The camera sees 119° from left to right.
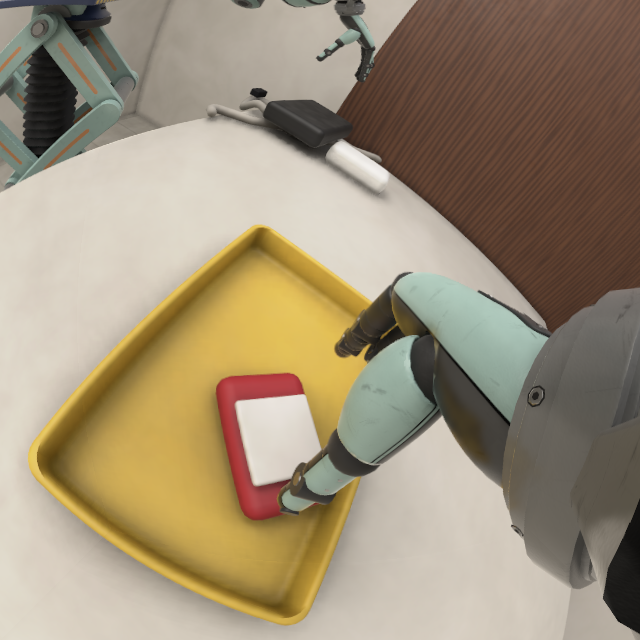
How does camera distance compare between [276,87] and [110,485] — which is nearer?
[110,485]

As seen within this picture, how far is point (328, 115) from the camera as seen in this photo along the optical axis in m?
0.693

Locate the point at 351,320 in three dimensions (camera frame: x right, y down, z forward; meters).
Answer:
(0.039, 0.001, 0.386)

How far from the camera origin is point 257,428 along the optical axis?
215 millimetres

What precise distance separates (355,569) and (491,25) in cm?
113.7

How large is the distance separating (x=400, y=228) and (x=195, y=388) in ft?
1.849

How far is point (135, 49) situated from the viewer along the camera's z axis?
118.4 centimetres

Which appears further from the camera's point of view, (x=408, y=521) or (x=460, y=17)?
(x=460, y=17)

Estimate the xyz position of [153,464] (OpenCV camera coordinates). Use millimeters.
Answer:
(-125, 108, 191)

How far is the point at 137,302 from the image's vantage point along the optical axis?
265 millimetres

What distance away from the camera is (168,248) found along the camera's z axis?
317 mm

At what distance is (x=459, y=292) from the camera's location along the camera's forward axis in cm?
9.2

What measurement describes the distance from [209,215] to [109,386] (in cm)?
26.3

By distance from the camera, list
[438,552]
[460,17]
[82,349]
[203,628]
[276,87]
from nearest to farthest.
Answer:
[203,628] → [82,349] → [438,552] → [460,17] → [276,87]

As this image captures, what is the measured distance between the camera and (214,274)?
0.302 m

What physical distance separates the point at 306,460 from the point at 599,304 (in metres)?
0.219

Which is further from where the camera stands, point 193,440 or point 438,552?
point 438,552

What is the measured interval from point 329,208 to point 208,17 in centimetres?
179.9

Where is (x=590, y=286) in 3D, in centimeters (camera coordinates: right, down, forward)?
(95.5, -11.8, 79.3)

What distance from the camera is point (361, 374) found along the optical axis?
10.0 cm

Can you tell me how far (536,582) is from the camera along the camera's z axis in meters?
0.289

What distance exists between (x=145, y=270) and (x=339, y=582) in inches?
14.16

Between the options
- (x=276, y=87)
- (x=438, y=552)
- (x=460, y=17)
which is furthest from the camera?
(x=276, y=87)
